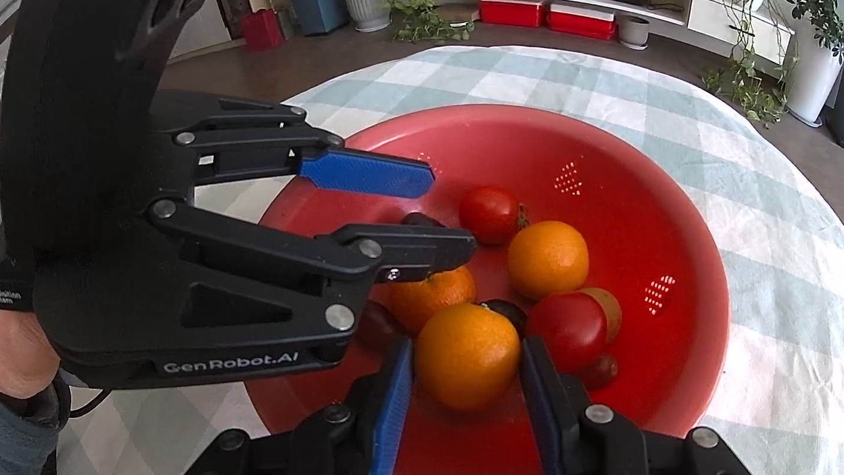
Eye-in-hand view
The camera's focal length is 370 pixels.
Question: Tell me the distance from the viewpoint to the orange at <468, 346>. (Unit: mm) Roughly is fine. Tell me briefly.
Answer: Close to 109 mm.

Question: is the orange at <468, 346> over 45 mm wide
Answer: No.

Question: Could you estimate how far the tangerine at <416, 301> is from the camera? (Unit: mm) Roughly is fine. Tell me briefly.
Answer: Approximately 151 mm.

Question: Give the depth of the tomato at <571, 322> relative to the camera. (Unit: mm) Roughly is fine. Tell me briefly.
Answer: Estimated at 126 mm.

